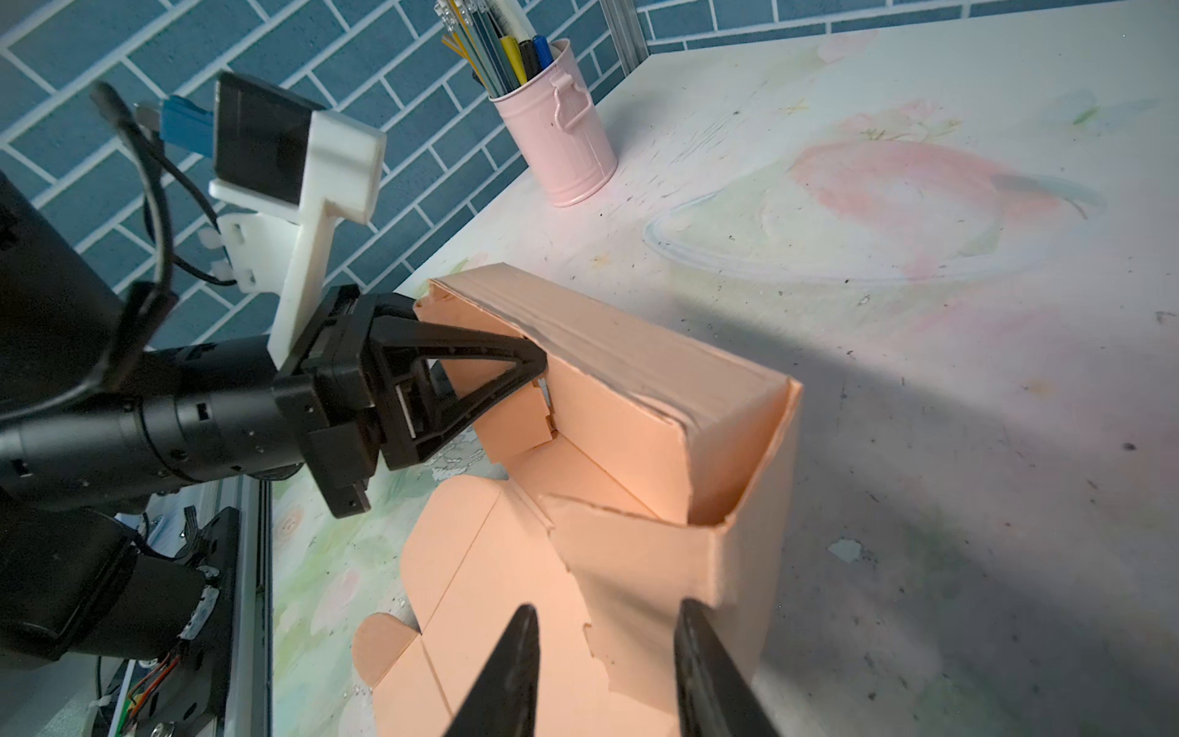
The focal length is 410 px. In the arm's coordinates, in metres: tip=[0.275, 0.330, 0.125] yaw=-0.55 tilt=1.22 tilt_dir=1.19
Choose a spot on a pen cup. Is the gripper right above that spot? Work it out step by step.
Pen cup: at (561, 141)
Spot straight below the gripper: (714, 691)
Offset right in the image ≈ -0.064 m
Offset up in the image ≈ 0.432 m
Image right, in the arm's axes = (cos(yaw), sin(yaw)) = (cos(-0.55), sin(-0.55)) = (0.853, -0.523)
Image up, in the arm's axes = (-sin(yaw), cos(yaw)) = (0.523, 0.853)
Move = offset right × image right + offset up × image up = -0.064 × (0.853, -0.523) + 0.432 × (0.523, 0.853) = (0.171, 0.402) m
New position = tip + move = (0.275, 0.330) + (0.171, 0.402) = (0.446, 0.732) m
Length of the move = √(0.171² + 0.402²) = 0.437 m
Lined up (within 0.02 m)? 0.437 ≥ 0.02, so no
